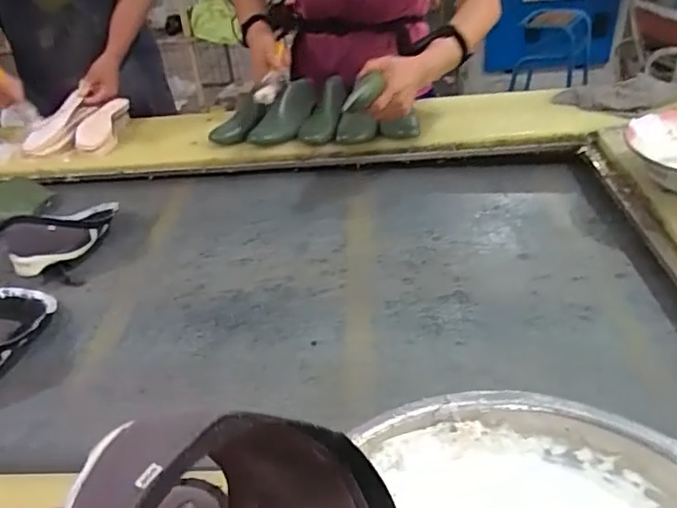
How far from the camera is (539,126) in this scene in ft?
3.871

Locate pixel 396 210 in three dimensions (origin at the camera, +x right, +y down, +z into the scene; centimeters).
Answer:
(10.4, -7.5, 104.8)

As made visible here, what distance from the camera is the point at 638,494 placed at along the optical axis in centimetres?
40.6

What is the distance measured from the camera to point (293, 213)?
107.0cm

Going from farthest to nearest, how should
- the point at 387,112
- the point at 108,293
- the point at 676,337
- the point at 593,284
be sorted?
the point at 387,112 > the point at 108,293 > the point at 593,284 > the point at 676,337

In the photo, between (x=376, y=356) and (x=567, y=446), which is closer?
(x=567, y=446)

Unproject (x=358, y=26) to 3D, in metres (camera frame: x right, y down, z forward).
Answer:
(0.045, -0.487, 1.307)

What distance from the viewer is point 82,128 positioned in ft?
4.572

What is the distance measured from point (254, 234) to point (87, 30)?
0.832 m

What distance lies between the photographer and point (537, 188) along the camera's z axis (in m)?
1.089

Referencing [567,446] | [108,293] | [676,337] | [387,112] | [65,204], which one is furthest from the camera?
[65,204]

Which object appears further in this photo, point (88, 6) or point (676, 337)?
point (88, 6)

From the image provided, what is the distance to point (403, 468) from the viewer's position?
1.454 ft

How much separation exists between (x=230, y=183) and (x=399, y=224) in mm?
388

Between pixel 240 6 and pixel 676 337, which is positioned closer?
pixel 676 337

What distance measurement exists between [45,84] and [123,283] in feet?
3.743

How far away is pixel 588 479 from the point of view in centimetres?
43.0

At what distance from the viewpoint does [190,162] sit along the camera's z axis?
1244 millimetres

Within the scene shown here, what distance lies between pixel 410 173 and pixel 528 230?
0.982 feet

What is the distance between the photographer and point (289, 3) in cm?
141.0

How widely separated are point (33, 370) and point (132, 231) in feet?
1.198

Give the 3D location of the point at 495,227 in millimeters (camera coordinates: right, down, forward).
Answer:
(264, -41, 972)

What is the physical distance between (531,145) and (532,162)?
3.3cm
